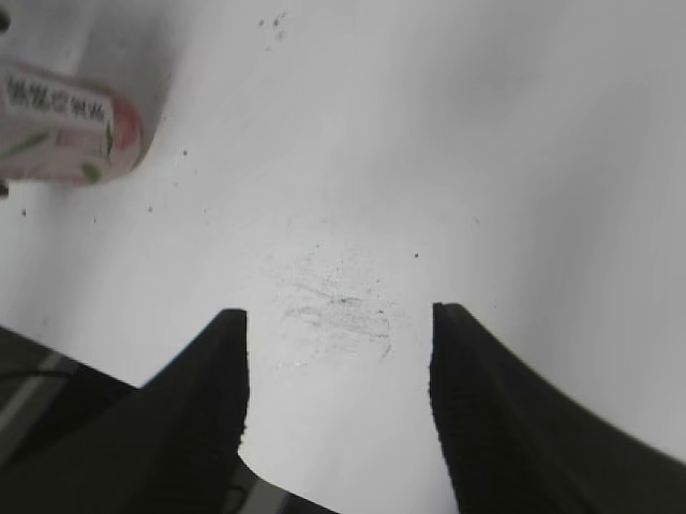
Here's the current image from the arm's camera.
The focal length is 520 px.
### Give the depth of the surface at (x=501, y=166) relative to the camera. I need it in centimetres. No need to be exact. Digits only.
33

### Estimate how far from the lens the surface at (x=250, y=334) is. I need it in centimetres. No need to be exact. Digits only.
36

### Which has the larger distance to the camera, the surface at (x=561, y=26) or the surface at (x=238, y=392)?
surface at (x=561, y=26)

### how far apart the surface at (x=561, y=26) and the surface at (x=306, y=490)
I need it in centimetres. No need to be exact. Digits only.
35

### What's the z-distance of the surface at (x=367, y=44) from the camera in centimetres? No need to be exact. Digits only.
33

### What's the z-distance of the surface at (x=667, y=292) from the camera in centimetres? No need to be exact. Digits only.
33

